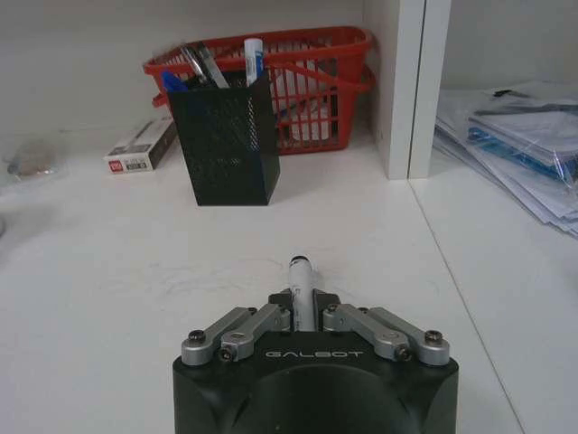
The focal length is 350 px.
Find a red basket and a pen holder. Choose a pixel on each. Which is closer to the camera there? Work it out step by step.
Red basket: at (318, 71), depth: about 35.4 cm
Pen holder: at (226, 126), depth: about 29.4 cm
Depths: 29.4 < 35.4
Closer: pen holder
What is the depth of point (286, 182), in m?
0.367
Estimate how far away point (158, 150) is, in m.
0.447
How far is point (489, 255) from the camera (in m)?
0.248
